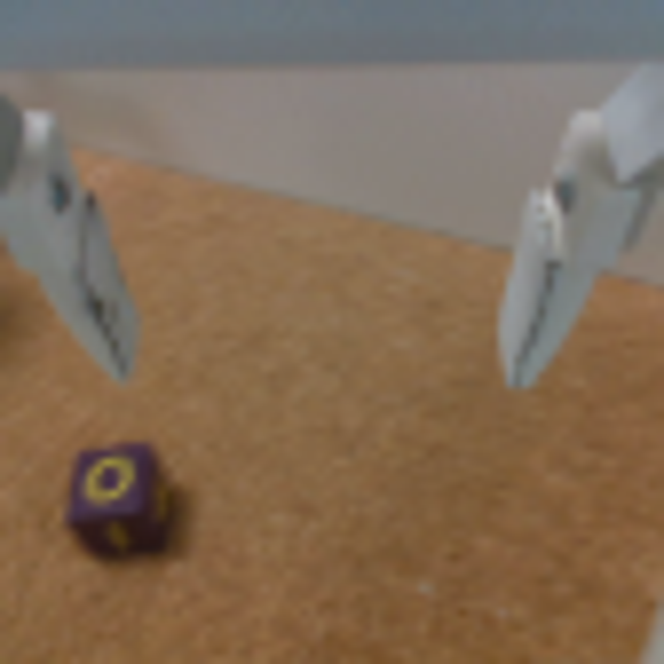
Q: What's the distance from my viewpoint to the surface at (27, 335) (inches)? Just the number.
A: 18.3
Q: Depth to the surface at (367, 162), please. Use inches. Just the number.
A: 19.4
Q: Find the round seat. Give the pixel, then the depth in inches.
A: not in frame
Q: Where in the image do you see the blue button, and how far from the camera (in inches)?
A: not in this picture
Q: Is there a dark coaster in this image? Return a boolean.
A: false
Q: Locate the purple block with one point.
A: (114, 486)
